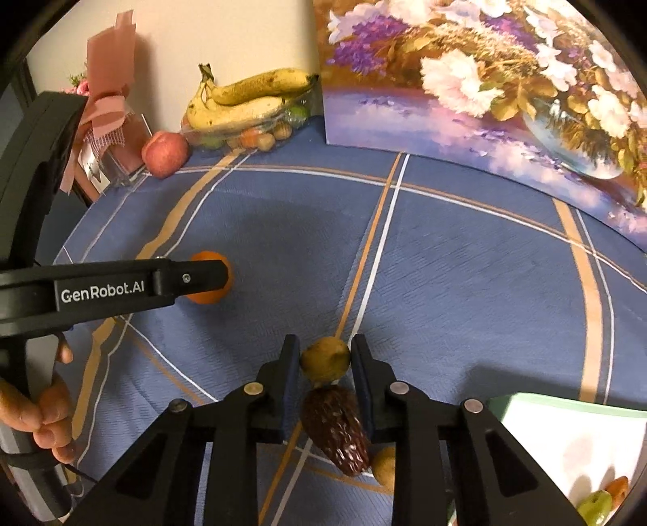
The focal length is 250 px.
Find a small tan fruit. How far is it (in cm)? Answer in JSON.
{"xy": [384, 465], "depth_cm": 9.4}
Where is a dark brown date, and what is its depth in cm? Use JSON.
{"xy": [338, 429], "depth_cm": 10.4}
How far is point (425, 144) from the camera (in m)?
0.227
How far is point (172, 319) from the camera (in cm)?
17.9
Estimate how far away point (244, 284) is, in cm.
18.4
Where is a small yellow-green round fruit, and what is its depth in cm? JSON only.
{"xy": [326, 359], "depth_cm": 11.1}
